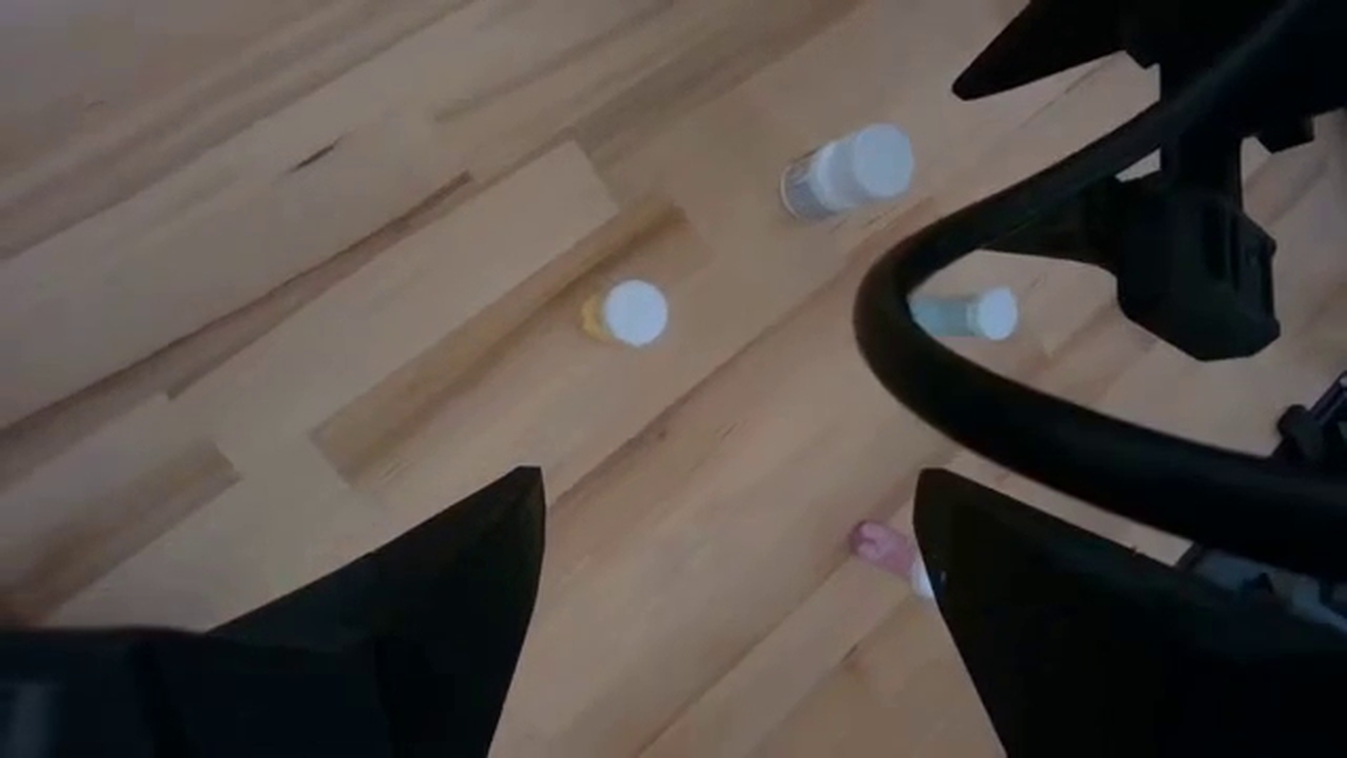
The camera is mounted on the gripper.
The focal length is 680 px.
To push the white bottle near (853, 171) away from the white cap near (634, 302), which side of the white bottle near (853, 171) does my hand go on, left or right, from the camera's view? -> left
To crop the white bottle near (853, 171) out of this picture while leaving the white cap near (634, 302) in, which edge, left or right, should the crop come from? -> right
